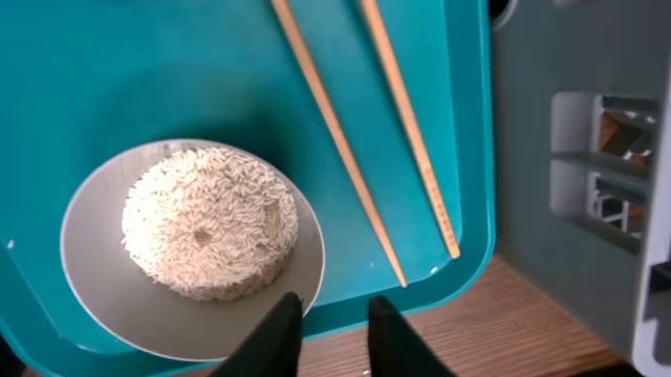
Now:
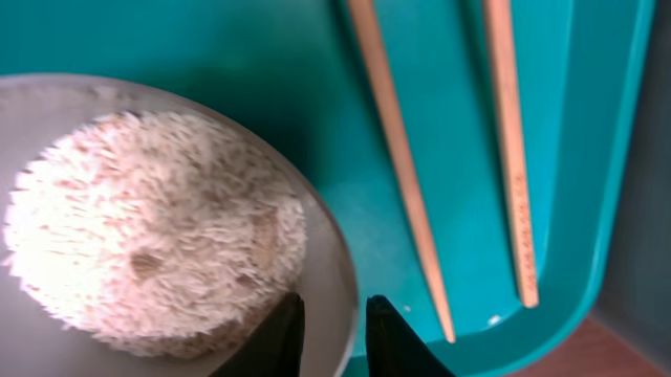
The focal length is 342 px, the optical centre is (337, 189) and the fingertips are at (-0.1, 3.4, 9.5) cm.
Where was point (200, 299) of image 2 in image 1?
[235, 259]
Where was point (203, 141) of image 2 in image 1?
[232, 162]
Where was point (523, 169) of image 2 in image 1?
[429, 165]
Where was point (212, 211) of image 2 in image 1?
[239, 203]
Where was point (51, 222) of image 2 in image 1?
[148, 216]
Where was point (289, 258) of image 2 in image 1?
[288, 231]
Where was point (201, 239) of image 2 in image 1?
[234, 221]
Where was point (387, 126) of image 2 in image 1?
[337, 145]
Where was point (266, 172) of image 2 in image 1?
[270, 178]
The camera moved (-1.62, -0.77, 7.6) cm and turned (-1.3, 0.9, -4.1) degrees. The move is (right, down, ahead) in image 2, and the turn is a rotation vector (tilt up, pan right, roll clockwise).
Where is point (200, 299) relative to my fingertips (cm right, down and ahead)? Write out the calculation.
Same point in image 1: (235, 259)
Lens distortion: small
With the camera's turn undone = (235, 259) rotated by (1.3, -0.9, 4.1) degrees = (225, 244)
Parallax in y = 244 - 299 = -55 px
Pixels from centre = 244 - 189 = 55 px
Depth = (focal length · move down - pixels from centre · move ahead) / parallax = (342 · (-0.77) - 55 · 7.6) / (-55) = (-263.34 - 418) / (-55) = -681.34 / (-55) = 12.4 cm
Right of the camera = (x - centre x) · depth / focal length = (200 - 337) · 12.4 / 342 = -5.0 cm
Down from the camera = (y - centre y) · depth / focal length = (299 - 189) · 12.4 / 342 = 4.0 cm
Offset = (right, down, depth) - fingertips = (-5.0, 4.0, 12.4) - (-0.1, 3.4, 9.5) = (-4.9, 0.6, 2.9) cm
Between the fingers? no
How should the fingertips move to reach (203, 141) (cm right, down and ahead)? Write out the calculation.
Same point in image 1: (232, 162)
Lens distortion: small
With the camera's turn undone = (232, 162) rotated by (1.3, -0.9, 4.1) degrees = (228, 146)
Parallax in x = 228 - 203 = 25 px
Pixels from centre = 228 - 337 = -109 px
Depth = (focal length · move right - pixels from centre · move ahead) / parallax = (342 · (-1.62) - (-109) · 7.6) / 25 = (-554.04 - (-828.4)) / 25 = 274.36 / 25 = 11.0 cm
Right of the camera = (x - centre x) · depth / focal length = (203 - 337) · 11.0 / 342 = -4.3 cm
Down from the camera = (y - centre y) · depth / focal length = (141 - 189) · 11.0 / 342 = -1.5 cm
Offset = (right, down, depth) - fingertips = (-4.3, -1.5, 11.0) - (-0.1, 3.4, 9.5) = (-4.2, -4.9, 1.5) cm
Between the fingers? no
